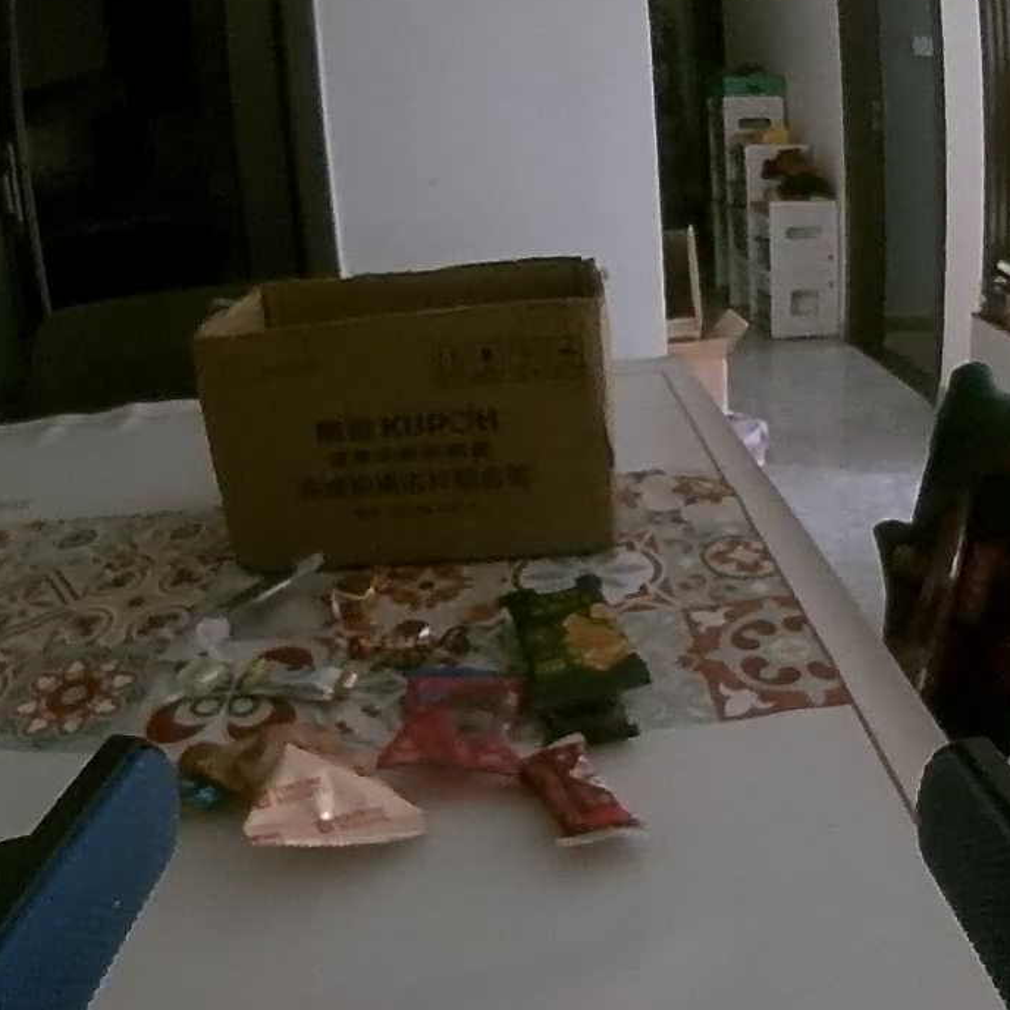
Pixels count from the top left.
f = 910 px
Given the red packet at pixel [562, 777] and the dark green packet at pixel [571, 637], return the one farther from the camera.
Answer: I think the dark green packet.
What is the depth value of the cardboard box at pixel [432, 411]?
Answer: Its depth is about 49.0 centimeters.
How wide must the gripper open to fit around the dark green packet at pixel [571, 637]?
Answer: I'd say 4.7 centimeters.
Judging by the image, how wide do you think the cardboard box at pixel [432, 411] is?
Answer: That'd be about 22.8 centimeters.
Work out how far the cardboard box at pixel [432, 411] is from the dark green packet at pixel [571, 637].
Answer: Approximately 15.4 centimeters.
